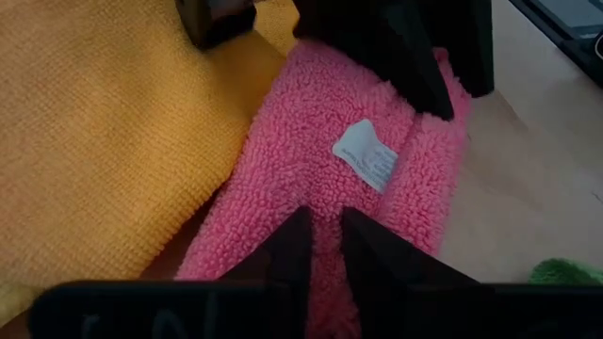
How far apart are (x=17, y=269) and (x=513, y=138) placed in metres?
0.196

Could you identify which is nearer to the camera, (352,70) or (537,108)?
(352,70)

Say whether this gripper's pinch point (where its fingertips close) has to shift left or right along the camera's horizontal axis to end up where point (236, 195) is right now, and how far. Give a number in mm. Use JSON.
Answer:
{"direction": "left", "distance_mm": 33}

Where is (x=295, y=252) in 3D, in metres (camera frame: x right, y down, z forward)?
(-0.002, 0.019, 0.071)

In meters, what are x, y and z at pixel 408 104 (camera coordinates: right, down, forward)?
(0.046, -0.030, 0.135)

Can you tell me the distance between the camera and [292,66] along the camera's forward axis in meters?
0.129

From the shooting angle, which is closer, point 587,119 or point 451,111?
point 451,111

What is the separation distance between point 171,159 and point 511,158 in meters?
0.145

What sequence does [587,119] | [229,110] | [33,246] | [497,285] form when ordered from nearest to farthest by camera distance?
[497,285] → [33,246] → [229,110] → [587,119]

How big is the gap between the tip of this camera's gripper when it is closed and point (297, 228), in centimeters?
2.7

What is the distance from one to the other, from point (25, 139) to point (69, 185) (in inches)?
0.75

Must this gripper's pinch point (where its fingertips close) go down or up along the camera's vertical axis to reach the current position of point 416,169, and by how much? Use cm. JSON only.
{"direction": "up", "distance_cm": 2.0}

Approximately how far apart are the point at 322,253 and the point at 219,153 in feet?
0.162

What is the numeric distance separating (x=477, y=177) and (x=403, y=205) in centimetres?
5.2

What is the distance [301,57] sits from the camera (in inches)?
5.17

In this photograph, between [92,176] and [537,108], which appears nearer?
[92,176]

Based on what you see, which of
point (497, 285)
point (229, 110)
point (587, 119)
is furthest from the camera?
point (587, 119)

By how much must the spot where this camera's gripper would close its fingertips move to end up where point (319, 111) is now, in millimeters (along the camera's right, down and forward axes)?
(-4, -43, 12)

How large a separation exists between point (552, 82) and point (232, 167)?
0.182 meters

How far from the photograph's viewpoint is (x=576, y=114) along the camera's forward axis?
0.156 meters

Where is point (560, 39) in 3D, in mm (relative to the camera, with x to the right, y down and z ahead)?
(162, -84, 190)

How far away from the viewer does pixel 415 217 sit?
0.102 m

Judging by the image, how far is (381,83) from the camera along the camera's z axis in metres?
0.135

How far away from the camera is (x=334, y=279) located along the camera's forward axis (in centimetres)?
9.6

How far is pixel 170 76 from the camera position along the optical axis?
0.110 m

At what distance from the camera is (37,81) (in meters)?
0.096

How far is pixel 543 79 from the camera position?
170mm
